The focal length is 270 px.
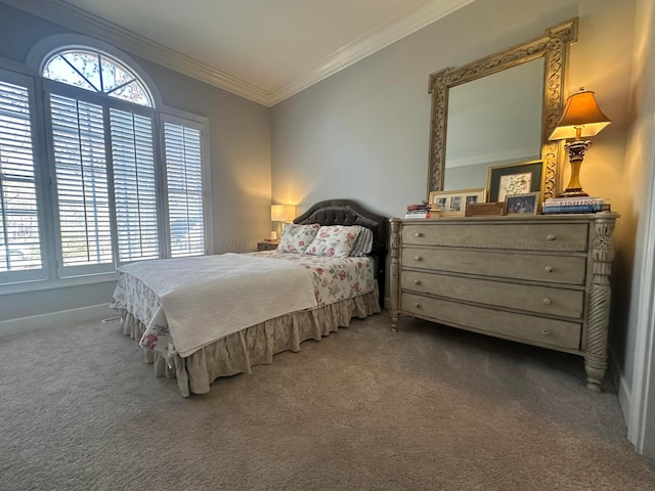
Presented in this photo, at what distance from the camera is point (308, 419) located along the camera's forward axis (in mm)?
1336

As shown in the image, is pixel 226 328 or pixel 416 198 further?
pixel 416 198

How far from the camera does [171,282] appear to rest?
66.0 inches

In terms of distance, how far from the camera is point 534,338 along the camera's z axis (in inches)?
67.4

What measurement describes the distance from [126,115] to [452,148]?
357 centimetres

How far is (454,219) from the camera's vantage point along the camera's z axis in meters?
2.03

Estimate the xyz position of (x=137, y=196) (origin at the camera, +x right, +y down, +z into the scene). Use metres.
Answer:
(-2.26, -0.58, 3.23)

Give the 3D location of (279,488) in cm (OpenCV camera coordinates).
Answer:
(-17, 89, 99)

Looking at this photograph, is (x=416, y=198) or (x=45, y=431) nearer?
(x=45, y=431)

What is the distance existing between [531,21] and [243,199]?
3782 millimetres

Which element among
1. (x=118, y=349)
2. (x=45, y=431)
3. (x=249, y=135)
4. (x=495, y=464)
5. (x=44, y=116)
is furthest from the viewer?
(x=249, y=135)

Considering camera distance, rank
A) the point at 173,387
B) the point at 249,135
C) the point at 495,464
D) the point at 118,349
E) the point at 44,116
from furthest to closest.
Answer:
the point at 249,135 > the point at 44,116 > the point at 118,349 > the point at 173,387 > the point at 495,464

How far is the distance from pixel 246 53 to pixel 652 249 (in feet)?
13.2

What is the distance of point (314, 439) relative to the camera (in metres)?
1.22

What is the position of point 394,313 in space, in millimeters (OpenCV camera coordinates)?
(598, 607, 2422)

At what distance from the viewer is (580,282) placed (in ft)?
5.14

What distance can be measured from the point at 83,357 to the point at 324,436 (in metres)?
1.95

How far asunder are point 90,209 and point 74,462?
8.74 ft

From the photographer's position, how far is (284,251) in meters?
3.34

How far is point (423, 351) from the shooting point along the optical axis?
2.05 metres

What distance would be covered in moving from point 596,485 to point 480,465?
0.38m

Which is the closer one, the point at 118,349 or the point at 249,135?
the point at 118,349

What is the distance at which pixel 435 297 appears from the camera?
2178 mm
